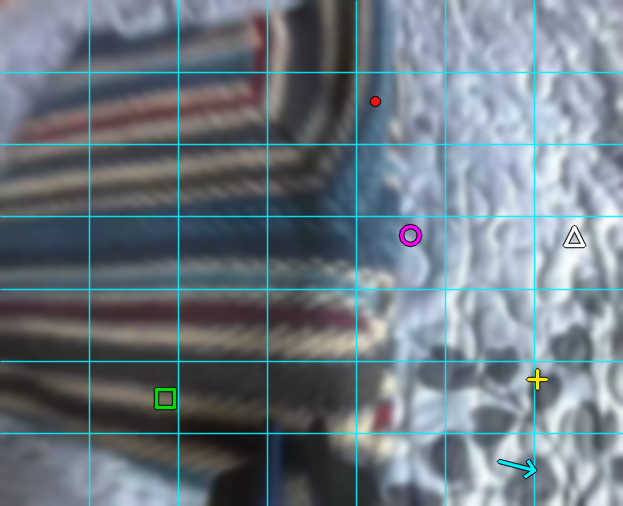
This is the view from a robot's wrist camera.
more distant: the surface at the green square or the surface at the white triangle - The surface at the white triangle.
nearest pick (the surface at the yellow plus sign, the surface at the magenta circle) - The surface at the yellow plus sign.
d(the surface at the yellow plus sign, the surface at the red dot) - 14 centimetres.
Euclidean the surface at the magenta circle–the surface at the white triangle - 9 centimetres.
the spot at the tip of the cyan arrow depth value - 16 centimetres.
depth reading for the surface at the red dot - 17 centimetres.
